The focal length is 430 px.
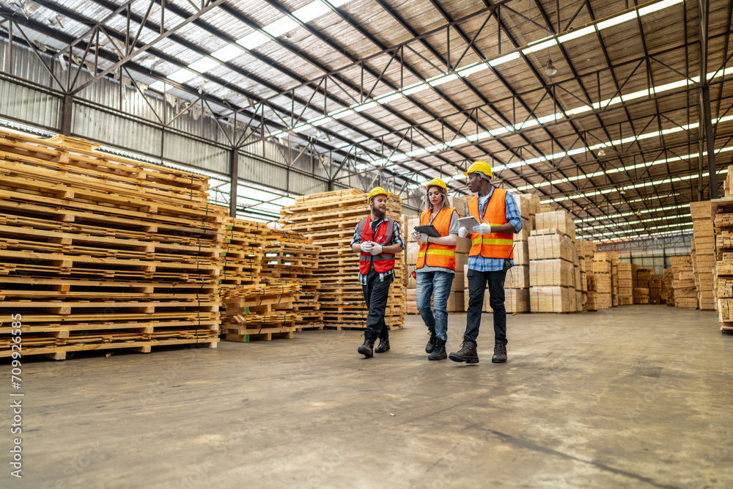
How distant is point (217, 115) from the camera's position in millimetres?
17250

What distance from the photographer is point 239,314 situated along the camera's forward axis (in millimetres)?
6953

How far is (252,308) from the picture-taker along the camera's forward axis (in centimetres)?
714

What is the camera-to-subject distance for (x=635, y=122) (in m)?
19.0

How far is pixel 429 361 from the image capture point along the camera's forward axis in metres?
4.54

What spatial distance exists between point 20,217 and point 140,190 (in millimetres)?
1272

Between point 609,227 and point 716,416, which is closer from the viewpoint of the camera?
point 716,416

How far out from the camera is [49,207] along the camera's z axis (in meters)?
4.80

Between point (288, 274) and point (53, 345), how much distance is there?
192 inches

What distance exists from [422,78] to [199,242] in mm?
11990

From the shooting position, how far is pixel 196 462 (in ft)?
5.71

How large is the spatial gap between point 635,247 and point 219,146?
46.2 m

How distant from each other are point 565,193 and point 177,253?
28.4 m

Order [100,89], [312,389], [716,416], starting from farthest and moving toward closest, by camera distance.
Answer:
[100,89], [312,389], [716,416]

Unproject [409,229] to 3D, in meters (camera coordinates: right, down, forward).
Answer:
(1.54, -0.53, 15.55)

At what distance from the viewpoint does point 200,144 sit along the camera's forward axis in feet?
54.4

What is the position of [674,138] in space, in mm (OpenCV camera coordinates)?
(14417, -4971, 20297)

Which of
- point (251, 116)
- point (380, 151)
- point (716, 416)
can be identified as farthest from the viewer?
point (380, 151)

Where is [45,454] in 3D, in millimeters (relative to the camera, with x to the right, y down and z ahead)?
(-1358, 886, 1834)

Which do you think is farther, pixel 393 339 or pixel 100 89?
pixel 100 89

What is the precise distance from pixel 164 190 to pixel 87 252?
1.27 meters

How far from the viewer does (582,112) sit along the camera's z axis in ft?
55.5

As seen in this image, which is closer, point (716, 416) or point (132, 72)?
point (716, 416)
